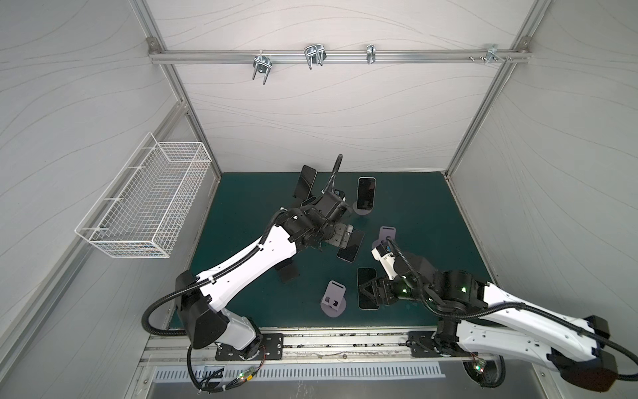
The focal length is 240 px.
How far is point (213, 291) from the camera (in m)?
0.417
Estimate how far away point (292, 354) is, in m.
0.742
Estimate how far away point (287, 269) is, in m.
0.874
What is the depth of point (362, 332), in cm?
78.5
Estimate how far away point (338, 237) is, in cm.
66.2
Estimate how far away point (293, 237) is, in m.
0.482
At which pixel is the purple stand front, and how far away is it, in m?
(333, 303), 0.784 m
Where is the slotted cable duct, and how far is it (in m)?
(366, 369), 0.720 m
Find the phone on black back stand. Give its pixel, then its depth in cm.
(305, 179), 138.7 cm
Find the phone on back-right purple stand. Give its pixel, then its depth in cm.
(366, 197), 103.3 cm
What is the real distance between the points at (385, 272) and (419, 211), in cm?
55.5
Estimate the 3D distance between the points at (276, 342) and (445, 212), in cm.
86.2
